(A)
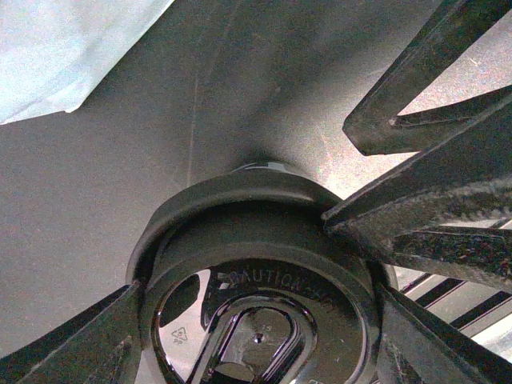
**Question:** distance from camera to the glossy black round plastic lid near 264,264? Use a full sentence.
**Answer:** The z-distance from the camera to the glossy black round plastic lid near 264,264 is 3.3 in.

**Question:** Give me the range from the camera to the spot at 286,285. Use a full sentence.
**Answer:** The distance between the camera and the spot at 286,285 comes out to 3.4 in.

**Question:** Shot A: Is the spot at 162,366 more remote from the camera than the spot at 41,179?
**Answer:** no

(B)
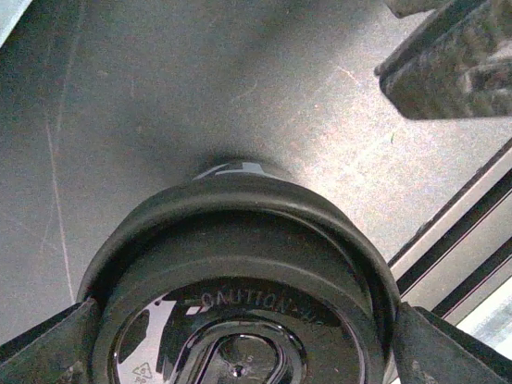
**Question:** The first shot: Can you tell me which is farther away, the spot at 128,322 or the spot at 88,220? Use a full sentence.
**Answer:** Given the spot at 128,322 and the spot at 88,220, the farther one from the lens is the spot at 88,220.

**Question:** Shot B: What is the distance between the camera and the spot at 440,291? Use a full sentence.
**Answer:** The estimated depth of the spot at 440,291 from the camera is 8.0 in.

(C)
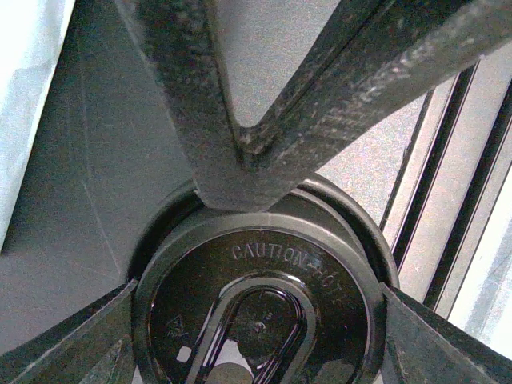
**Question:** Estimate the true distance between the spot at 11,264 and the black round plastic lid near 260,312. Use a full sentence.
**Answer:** Measured in 3D, the distance from the spot at 11,264 to the black round plastic lid near 260,312 is 7.7 in.

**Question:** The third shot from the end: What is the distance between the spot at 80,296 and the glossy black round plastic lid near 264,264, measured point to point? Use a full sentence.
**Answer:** The actual distance between the spot at 80,296 and the glossy black round plastic lid near 264,264 is close to 7.9 in.

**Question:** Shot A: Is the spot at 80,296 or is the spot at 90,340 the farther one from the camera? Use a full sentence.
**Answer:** For the spot at 80,296 versus the spot at 90,340, the deeper object is the spot at 80,296.

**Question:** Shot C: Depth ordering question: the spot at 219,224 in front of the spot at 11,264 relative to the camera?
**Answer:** yes

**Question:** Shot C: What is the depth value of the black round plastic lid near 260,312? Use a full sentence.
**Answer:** The estimated depth of the black round plastic lid near 260,312 from the camera is 3.4 in.

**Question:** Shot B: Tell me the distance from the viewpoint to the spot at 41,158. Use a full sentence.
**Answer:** The distance between the lens and the spot at 41,158 is 6.9 in.

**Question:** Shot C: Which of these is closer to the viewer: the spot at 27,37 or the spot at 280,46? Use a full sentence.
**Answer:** Between the spot at 27,37 and the spot at 280,46, the lens is nearest to the spot at 27,37.

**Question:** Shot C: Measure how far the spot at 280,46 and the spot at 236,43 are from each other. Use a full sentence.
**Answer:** The distance separating the spot at 280,46 and the spot at 236,43 is roughly 1.0 in.

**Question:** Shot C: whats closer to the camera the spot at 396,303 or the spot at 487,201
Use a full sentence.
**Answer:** Comparing how far the spot at 396,303 and the spot at 487,201 are from the camera, the nearer is the spot at 396,303.

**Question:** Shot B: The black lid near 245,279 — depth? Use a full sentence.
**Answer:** The range from the camera to the black lid near 245,279 is 3.2 in.

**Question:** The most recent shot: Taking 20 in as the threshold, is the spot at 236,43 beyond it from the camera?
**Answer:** no

